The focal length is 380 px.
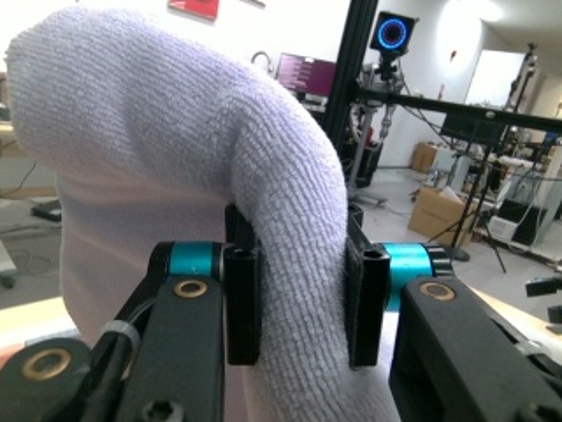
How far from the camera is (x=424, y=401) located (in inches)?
2.80

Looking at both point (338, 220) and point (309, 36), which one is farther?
point (309, 36)

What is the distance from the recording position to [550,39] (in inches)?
180.40

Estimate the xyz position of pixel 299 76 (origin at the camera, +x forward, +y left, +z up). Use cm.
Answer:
(391.8, -18.3, 137.4)

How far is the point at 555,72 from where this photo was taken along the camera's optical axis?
183.46 inches

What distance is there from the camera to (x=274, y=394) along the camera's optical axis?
80mm

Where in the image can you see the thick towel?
(171, 176)

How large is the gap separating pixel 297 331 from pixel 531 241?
3839 mm

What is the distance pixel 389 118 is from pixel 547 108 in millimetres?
2022

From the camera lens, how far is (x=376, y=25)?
1389 millimetres

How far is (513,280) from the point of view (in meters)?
2.698

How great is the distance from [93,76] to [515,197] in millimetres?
3913

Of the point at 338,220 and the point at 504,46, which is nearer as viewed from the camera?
the point at 338,220

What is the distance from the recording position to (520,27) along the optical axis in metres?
4.588

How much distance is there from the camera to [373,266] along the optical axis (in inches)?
3.01

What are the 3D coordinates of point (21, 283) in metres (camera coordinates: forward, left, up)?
(1.470, 1.054, -0.297)

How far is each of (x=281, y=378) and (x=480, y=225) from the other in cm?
366.5

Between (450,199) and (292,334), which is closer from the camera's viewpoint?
(292,334)
